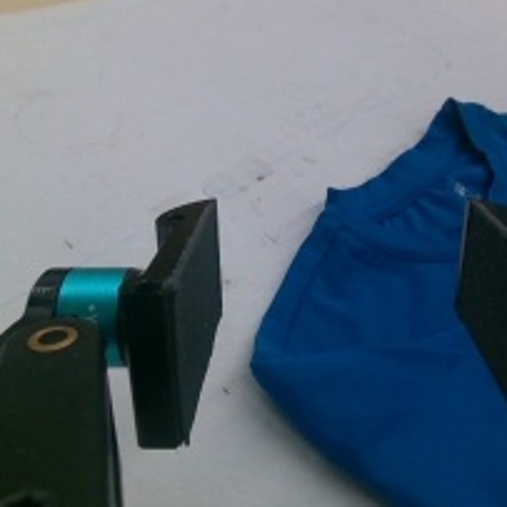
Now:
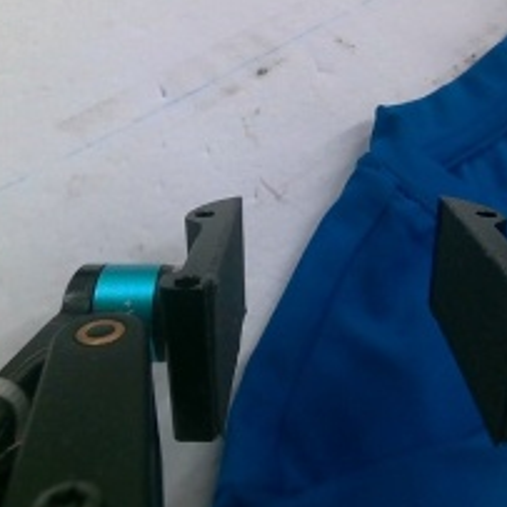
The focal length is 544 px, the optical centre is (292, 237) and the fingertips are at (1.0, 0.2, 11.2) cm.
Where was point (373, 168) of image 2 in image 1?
[325, 218]
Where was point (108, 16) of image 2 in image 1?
[170, 155]
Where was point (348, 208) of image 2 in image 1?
[313, 240]
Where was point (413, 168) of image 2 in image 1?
[352, 219]
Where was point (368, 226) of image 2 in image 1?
[325, 249]
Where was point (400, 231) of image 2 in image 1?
[344, 250]
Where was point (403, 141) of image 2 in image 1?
[343, 205]
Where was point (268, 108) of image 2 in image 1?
[265, 197]
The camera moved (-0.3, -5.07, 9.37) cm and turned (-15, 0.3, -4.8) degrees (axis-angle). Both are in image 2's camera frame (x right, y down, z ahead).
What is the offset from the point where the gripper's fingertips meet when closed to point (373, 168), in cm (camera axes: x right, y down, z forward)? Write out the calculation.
Same point in image 1: (325, 218)
Lens distortion: small
With the camera's turn undone = (325, 218) rotated by (15, -0.3, 4.8) degrees = (331, 74)
Shift in y = 74 − 168 = -94 px
Pixels from centre = 74 − 237 = -163 px
Depth = (focal length × move down − pixels from centre × move ahead) / shift = (544 × (-5.07) − (-163) × 9.37) / (-94) = (-2758.08 − (-1527.31)) / (-94) = -1230.77 / (-94) = 13.1 cm
Right of the camera = (x − centre x) × depth / focal length = (373 − 292) × 13.1 / 544 = 2.0 cm
Down from the camera = (y − centre y) × depth / focal length = (168 − 237) × 13.1 / 544 = -1.7 cm
From the fingertips = (right, down, depth) − fingertips = (2.0, -1.7, 13.1) − (1.0, 0.2, 11.2) = (1.0, -1.9, 1.9) cm
Would the fingertips close on that exact spot? no
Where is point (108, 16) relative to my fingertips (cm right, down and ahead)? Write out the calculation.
Same point in image 1: (170, 155)
Lens distortion: small
With the camera's turn undone = (170, 155) rotated by (15, -0.3, 4.8) degrees = (171, -12)
Shift in x = 171 − 108 = 63 px
Pixels from centre = 171 − 292 = -121 px
Depth = (focal length × move right − pixels from centre × move ahead) / shift = (544 × (-0.3) − (-121) × 9.37) / 63 = (-163.2 − (-1133.77)) / 63 = 970.57 / 63 = 15.4 cm
Right of the camera = (x − centre x) × depth / focal length = (108 − 292) × 15.4 / 544 = -5.2 cm
Down from the camera = (y − centre y) × depth / focal length = (16 − 237) × 15.4 / 544 = -6.3 cm
From the fingertips = (right, down, depth) − fingertips = (-5.2, -6.3, 15.4) − (1.0, 0.2, 11.2) = (-6.2, -6.5, 4.2) cm
Would the fingertips close on that exact spot? no
